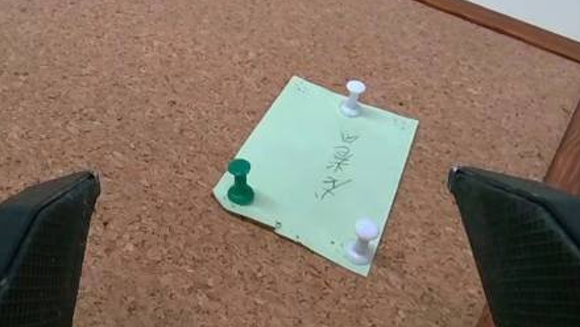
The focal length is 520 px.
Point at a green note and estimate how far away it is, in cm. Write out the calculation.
Location: (320, 172)
Edge pixels: (256, 128), (395, 196)
Span in the image = √((395 - 256)² + (196 - 128)²) = 155 px
True span ≈ 5.1 cm
Distance from the camera = focal length · true span / span in the image = 520 · 5.1 / 155 = 17.1 cm
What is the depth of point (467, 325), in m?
0.13
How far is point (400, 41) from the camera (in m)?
0.24
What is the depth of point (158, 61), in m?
0.21
